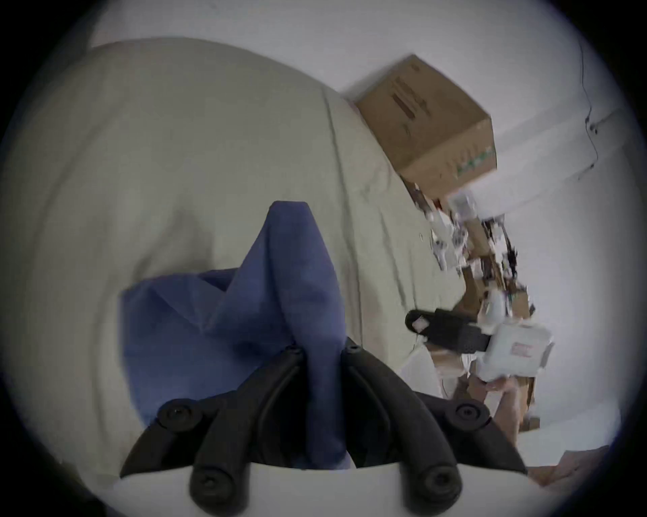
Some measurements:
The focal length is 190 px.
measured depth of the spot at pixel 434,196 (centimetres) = 98.9
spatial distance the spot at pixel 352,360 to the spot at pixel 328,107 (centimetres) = 77.6
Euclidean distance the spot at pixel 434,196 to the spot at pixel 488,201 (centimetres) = 151.8
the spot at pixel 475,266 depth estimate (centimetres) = 118.3
